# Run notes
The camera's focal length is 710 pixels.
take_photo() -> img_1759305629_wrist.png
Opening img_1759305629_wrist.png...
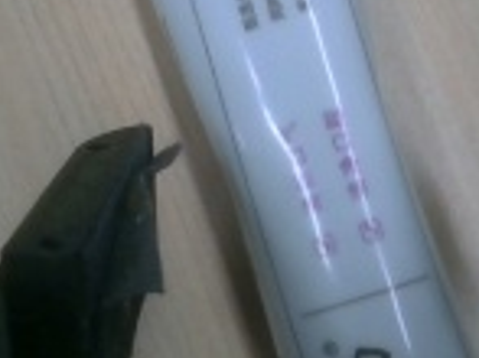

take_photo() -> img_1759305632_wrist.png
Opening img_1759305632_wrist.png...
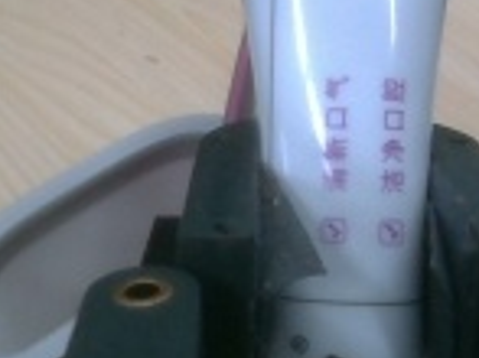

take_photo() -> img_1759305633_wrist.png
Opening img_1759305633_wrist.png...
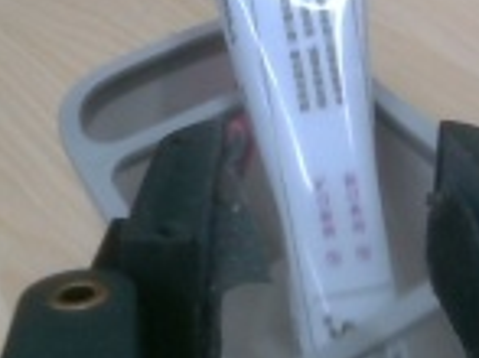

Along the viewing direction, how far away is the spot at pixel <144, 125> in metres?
0.206 metres
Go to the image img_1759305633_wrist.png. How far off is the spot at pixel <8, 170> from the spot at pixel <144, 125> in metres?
0.167 metres
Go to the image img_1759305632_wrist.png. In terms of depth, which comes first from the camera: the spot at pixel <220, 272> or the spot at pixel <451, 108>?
The spot at pixel <220, 272>
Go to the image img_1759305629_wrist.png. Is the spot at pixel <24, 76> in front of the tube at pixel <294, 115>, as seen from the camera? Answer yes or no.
No
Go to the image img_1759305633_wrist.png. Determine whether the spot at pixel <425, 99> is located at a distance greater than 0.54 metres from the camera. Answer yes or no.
No
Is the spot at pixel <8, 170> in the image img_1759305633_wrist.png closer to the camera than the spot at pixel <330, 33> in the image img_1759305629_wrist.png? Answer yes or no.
No
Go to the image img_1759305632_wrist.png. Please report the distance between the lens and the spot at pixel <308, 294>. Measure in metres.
0.082 metres
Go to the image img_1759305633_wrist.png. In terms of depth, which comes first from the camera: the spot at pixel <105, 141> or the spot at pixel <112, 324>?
The spot at pixel <112, 324>
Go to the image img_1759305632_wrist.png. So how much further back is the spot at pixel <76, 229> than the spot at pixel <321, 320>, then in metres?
0.075 metres
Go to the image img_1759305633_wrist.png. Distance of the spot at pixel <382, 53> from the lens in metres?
0.375 metres
